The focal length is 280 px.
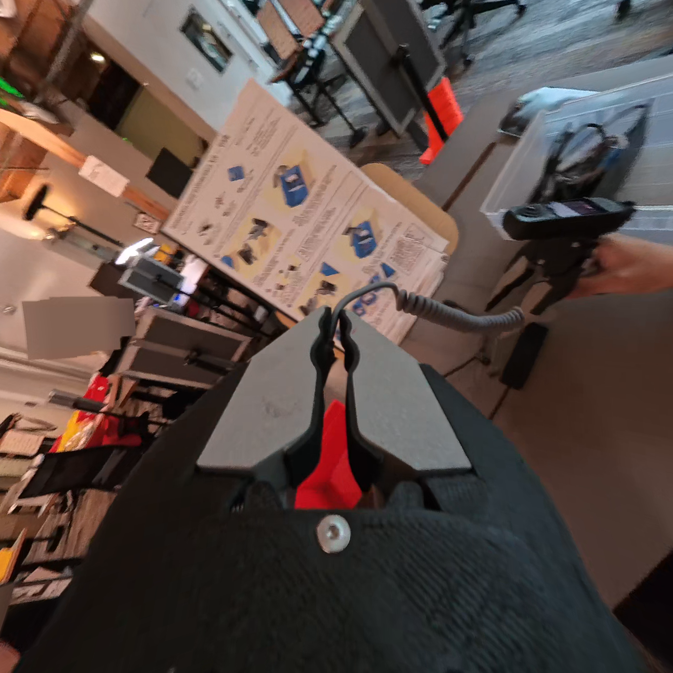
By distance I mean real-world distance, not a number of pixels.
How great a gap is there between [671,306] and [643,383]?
109 millimetres

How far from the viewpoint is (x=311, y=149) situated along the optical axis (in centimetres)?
48.3

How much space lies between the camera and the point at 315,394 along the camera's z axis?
3.30 inches

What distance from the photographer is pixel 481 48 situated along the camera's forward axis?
2.162m

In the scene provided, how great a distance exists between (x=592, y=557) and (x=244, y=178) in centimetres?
71.5

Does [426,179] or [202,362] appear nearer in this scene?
[426,179]

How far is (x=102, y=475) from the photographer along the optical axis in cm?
220.7

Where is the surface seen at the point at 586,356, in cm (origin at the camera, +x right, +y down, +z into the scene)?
(35.7, 2.9, 40.3)

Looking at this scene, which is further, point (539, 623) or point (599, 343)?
point (599, 343)

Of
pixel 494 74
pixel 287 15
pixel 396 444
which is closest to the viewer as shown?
pixel 396 444

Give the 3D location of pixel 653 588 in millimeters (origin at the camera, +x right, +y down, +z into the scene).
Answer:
(332, 263, 295)

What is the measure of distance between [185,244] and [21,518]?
6886 mm

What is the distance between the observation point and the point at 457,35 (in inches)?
96.72

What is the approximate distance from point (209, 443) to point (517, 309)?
0.345 meters

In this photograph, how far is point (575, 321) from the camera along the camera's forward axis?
0.428m

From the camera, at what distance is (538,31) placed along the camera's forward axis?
182.7 centimetres

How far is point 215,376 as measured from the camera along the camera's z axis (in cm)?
95.6

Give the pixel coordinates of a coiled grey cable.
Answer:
(462, 313)
